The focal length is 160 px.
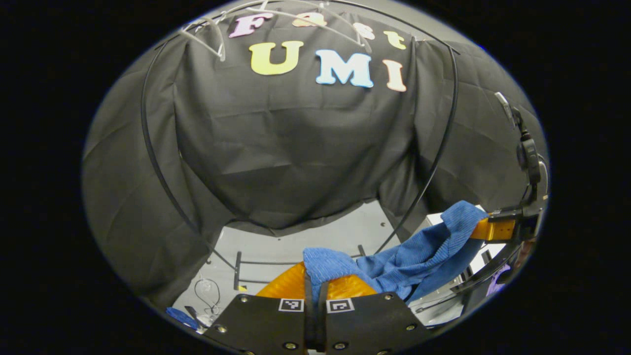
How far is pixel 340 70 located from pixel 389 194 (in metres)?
1.238

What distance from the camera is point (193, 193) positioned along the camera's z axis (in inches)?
30.59

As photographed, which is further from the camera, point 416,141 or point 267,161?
point 416,141

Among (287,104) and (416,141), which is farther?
(416,141)

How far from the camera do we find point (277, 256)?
0.876 metres

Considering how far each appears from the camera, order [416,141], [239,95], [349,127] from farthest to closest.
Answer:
[416,141], [349,127], [239,95]

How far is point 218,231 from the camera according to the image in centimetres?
93.8

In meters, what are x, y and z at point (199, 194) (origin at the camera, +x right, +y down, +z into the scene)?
(-0.754, 0.107, 0.821)

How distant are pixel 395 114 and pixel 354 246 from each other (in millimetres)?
1125

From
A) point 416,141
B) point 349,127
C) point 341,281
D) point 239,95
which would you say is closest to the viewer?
point 341,281

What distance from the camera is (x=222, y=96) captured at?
0.645 m

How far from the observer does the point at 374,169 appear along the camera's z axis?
1191mm

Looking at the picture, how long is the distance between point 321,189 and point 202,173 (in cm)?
80.0

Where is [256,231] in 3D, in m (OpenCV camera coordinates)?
(-0.423, 0.430, 1.020)

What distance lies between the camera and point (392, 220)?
1228mm

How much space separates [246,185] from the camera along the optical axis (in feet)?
3.019

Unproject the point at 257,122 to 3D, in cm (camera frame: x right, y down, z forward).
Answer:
(-32.0, -36.1, 77.1)

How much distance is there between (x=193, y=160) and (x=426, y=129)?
163.0 cm

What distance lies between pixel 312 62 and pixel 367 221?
1372 mm

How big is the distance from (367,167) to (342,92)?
0.626 m

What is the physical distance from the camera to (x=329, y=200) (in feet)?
3.705

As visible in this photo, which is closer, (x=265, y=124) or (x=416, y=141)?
(x=265, y=124)

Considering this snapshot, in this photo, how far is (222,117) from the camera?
701mm
